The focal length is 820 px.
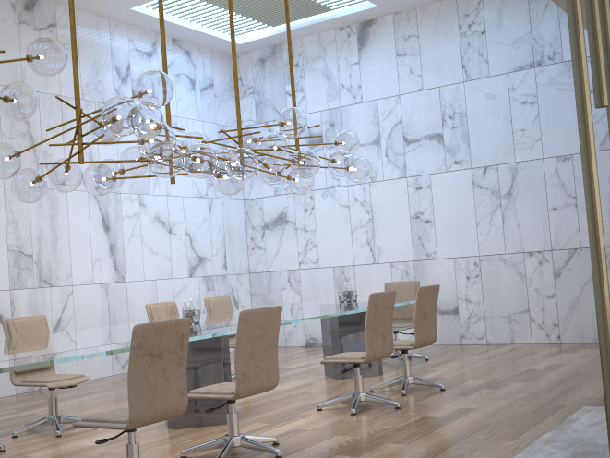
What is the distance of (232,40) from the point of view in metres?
7.93

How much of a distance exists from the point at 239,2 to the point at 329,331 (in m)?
5.15

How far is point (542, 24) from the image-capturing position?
1138 centimetres

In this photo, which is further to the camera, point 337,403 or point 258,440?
point 337,403

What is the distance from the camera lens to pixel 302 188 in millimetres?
8076

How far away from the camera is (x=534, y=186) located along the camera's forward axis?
37.5 feet

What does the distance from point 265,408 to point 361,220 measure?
5.77 metres

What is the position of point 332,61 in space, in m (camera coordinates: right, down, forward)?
(0.43, -2.66, 13.05)

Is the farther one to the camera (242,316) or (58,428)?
(58,428)

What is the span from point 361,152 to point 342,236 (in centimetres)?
134

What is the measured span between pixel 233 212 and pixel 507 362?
5646 millimetres

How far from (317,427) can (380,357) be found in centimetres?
99

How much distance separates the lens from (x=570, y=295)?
1117 centimetres

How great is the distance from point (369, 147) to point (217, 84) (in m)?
2.85

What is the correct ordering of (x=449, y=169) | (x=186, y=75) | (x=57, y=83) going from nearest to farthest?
(x=57, y=83) → (x=449, y=169) → (x=186, y=75)

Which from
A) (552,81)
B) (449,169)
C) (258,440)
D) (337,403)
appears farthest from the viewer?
(449,169)

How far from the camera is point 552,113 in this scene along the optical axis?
11.3m

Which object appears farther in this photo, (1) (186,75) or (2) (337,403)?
(1) (186,75)

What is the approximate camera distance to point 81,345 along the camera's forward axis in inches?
208

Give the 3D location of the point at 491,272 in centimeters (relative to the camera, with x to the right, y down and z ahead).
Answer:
(261, 62, 1172)

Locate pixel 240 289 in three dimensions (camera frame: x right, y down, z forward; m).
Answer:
(-1.08, 1.01, 13.61)

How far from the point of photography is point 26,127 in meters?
10.0

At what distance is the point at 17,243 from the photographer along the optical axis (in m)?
9.76
